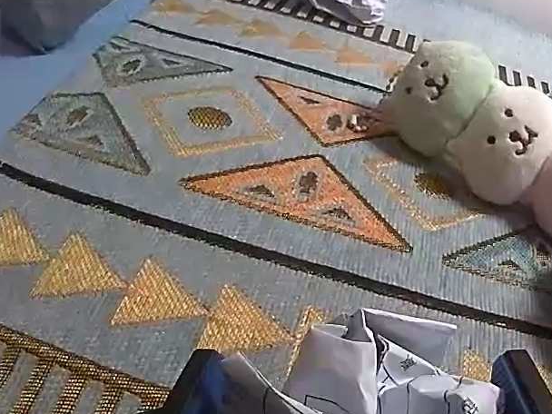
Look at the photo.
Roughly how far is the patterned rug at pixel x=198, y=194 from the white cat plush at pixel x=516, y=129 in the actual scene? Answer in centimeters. 12.5cm.
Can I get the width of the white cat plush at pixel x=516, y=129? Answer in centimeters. 3.4cm.
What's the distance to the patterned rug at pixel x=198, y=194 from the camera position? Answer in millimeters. 190mm.
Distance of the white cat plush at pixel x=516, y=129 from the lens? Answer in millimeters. 215mm.
